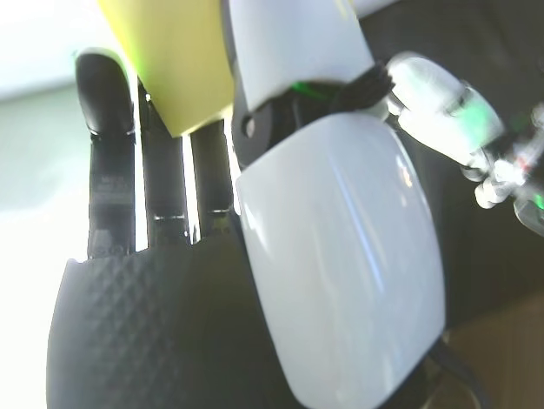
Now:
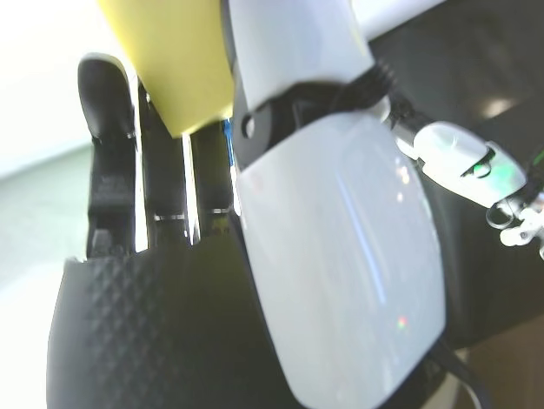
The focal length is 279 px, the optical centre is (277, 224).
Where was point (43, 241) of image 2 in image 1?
[2, 186]
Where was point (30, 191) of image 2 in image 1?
out of view
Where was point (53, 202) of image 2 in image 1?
[16, 145]
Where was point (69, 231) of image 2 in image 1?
[31, 178]
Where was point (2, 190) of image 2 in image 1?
out of view
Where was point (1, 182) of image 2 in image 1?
out of view
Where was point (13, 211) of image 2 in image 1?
out of view
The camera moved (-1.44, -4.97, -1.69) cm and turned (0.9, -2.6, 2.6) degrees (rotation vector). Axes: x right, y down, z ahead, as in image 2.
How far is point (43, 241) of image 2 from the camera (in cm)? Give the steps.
Match in image 1: (2, 186)
Lens distortion: too large to triangulate
Depth: about 35.3 cm
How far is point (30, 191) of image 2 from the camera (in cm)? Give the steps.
Match in image 1: out of view, so can't triangulate
Depth: about 34.9 cm
